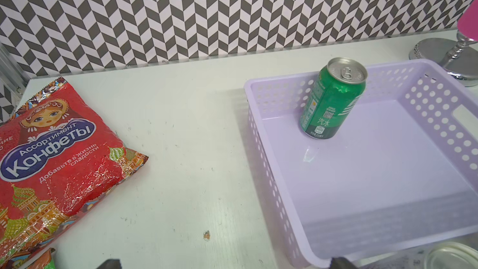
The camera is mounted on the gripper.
(1) For the next grasp on the red foil snack bag at (23, 181), shift left or shift right? Tell me briefly.
Solution: Left!
(2) For the next grasp on the lavender basket at (392, 186), shift left or shift right? Tell me briefly.
Solution: Right!
(3) Along the approach axis, how far is the red foil snack bag at (23, 181) ahead of the jaws? Tell me briefly.
Solution: 0.179 metres from the fingertips.
(4) Would the gripper still be short of the lavender basket at (392, 186) after advancing 0.09 metres in the direction it points?
Solution: Yes.
